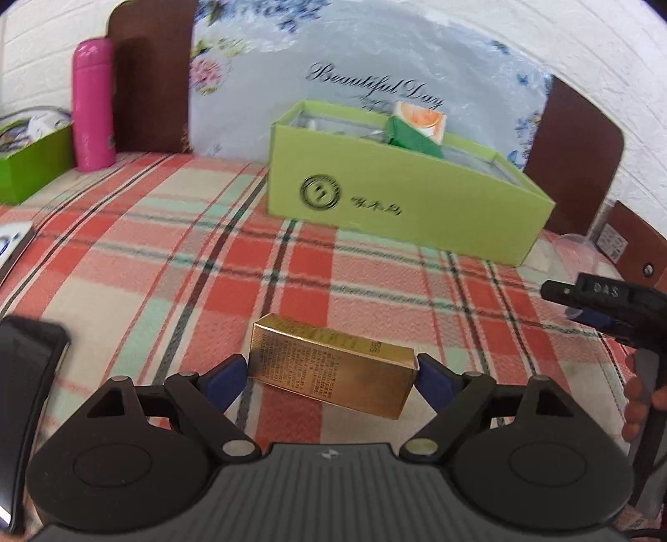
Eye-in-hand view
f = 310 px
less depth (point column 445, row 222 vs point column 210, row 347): point column 210, row 347
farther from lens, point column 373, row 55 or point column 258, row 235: point column 373, row 55
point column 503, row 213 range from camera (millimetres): 256
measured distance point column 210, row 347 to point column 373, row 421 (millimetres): 102
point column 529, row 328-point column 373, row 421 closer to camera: point column 373, row 421
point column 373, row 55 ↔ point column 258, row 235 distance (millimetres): 263
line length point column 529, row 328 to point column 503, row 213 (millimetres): 110
